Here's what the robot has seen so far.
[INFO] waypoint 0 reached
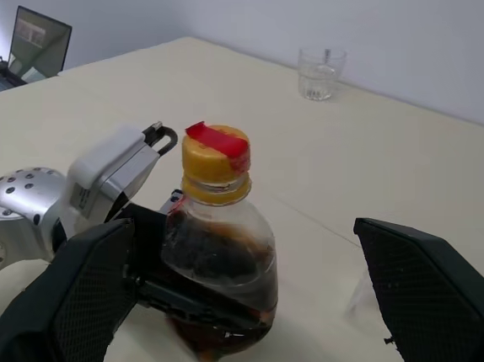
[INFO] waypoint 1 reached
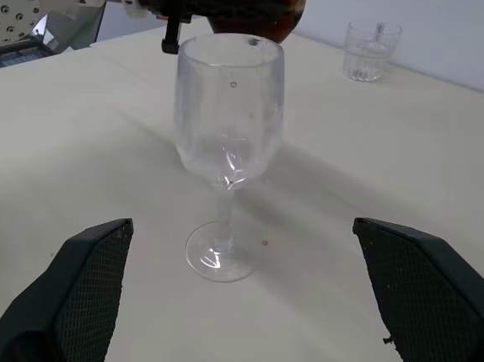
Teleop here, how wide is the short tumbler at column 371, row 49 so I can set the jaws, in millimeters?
74 mm.
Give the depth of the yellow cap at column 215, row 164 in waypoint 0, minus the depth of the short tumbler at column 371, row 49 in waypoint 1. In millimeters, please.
-400 mm.
